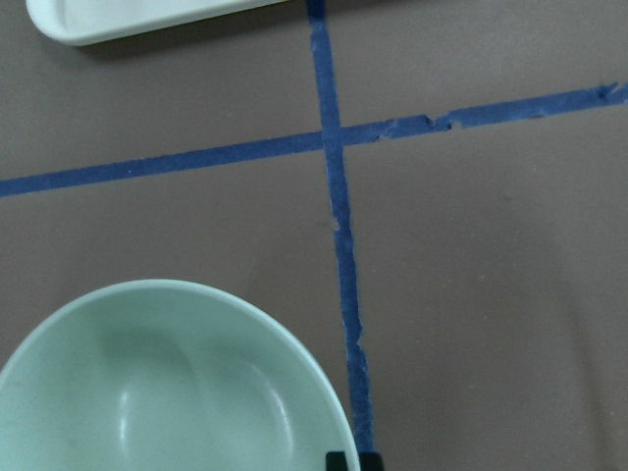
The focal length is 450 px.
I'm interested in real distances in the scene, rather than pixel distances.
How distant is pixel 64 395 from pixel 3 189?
0.146 metres

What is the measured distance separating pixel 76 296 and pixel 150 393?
8.5 centimetres

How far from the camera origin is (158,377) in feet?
0.661

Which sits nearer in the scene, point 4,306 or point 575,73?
point 575,73

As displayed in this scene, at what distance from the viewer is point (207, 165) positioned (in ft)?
0.801

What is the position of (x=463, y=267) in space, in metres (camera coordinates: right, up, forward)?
(0.070, -0.016, 0.215)

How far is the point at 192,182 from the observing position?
245 mm

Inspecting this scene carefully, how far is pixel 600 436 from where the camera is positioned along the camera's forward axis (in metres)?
0.198

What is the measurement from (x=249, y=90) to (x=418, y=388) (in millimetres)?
174

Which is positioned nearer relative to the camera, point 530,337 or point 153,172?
point 530,337

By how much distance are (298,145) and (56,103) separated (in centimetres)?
14.9

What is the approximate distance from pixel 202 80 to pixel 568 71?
18.5 centimetres

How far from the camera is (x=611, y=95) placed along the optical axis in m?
0.210

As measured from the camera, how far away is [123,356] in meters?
0.195

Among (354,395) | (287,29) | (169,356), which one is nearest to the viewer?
(169,356)

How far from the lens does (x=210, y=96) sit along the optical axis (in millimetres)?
247

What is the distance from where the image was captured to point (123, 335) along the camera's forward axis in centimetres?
19.0

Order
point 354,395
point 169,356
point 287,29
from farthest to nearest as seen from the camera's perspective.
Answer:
point 287,29 > point 354,395 > point 169,356

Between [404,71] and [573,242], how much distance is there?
11.5 centimetres

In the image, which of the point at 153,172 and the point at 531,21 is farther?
the point at 153,172

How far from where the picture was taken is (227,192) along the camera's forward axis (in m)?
0.241

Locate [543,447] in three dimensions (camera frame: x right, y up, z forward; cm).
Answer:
(10.2, -9.6, 20.2)

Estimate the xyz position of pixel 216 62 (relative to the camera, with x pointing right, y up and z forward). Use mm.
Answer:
(-54, 94, 249)
